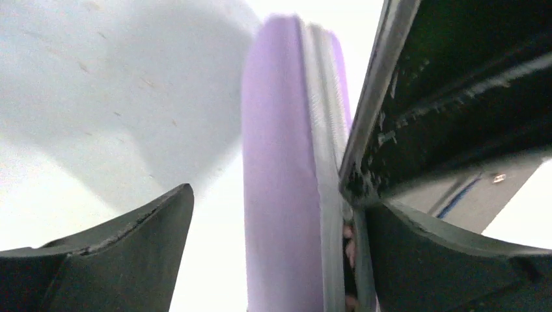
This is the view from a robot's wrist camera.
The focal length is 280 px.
Locate the lilac case with one point.
=> (277, 130)
